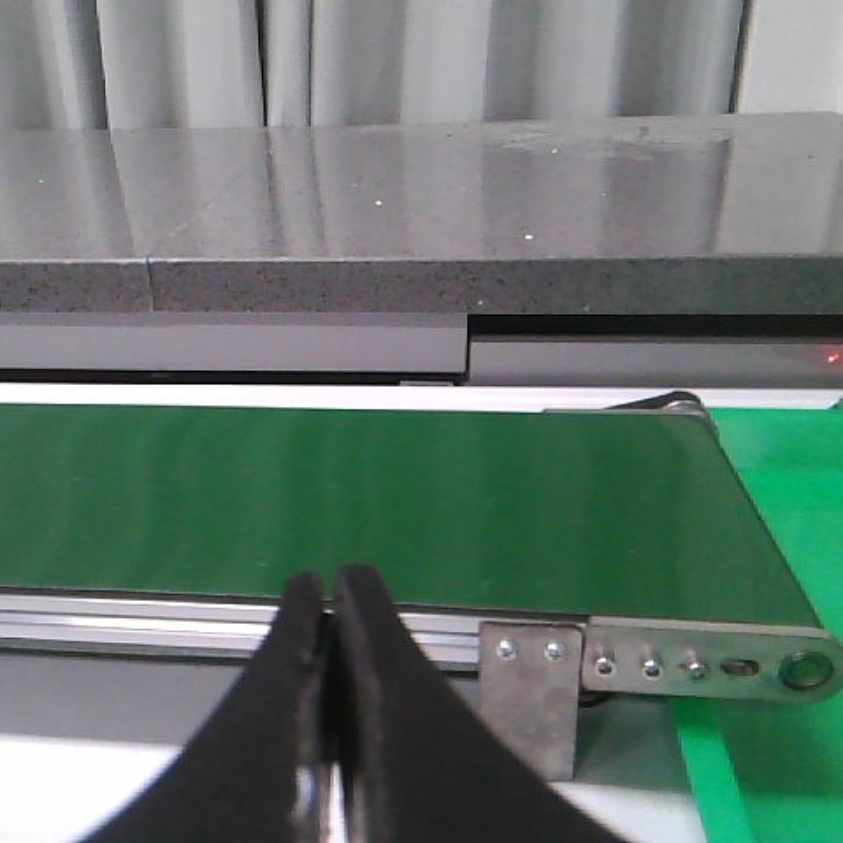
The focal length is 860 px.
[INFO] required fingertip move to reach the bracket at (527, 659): 6.4 centimeters to the right; 11.3 centimeters down; 14.6 centimeters forward
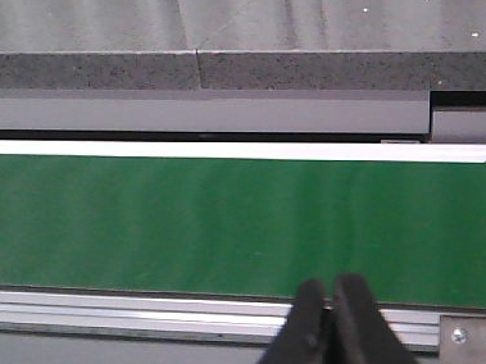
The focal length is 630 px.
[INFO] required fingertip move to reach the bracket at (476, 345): 6.5 centimeters to the right; 11.4 centimeters down; 14.6 centimeters forward
